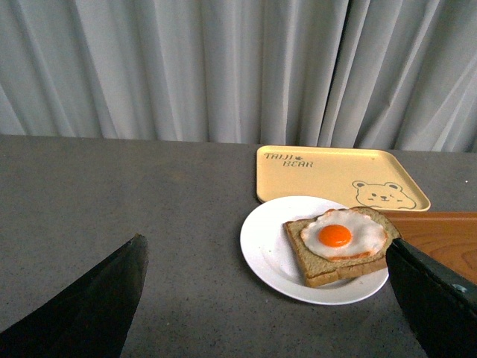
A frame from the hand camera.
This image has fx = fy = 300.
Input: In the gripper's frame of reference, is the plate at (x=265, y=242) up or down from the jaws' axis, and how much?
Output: 21.5 centimeters down
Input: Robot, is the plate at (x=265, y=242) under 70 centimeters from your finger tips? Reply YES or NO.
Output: YES
